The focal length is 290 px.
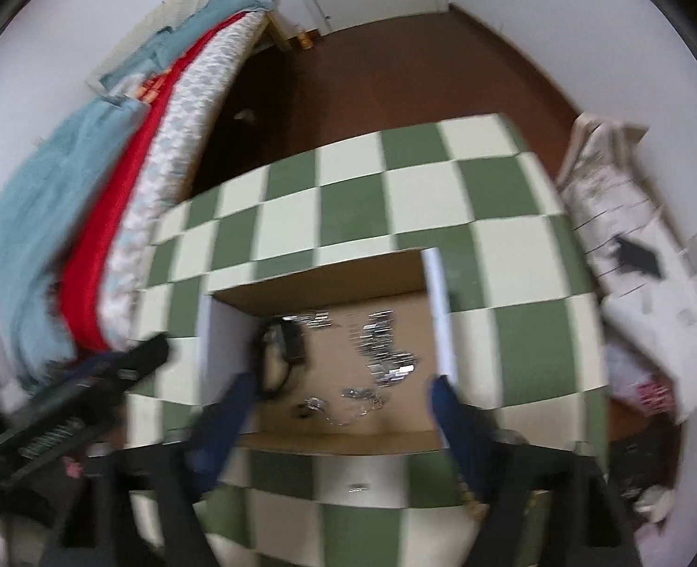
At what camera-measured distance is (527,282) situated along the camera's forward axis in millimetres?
206

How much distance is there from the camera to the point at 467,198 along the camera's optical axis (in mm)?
248

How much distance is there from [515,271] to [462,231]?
2.34 inches

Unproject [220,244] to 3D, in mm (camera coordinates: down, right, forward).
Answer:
(-50, -158, 330)

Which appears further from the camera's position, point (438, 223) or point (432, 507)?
point (438, 223)

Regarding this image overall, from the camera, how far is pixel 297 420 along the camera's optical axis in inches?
8.94

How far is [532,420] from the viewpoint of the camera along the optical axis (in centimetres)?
16.9

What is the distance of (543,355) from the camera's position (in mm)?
183

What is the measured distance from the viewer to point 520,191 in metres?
0.234

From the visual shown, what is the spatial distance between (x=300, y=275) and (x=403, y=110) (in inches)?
39.46

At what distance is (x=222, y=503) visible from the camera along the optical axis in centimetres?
21.5

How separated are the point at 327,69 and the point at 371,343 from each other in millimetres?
1550

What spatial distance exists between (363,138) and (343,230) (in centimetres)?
13.1

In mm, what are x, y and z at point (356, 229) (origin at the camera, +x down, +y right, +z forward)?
(-52, 7, 274)

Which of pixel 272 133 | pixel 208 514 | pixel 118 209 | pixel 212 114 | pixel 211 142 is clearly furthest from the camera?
pixel 211 142

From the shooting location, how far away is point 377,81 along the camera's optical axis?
1.044 metres

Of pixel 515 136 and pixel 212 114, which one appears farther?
pixel 212 114
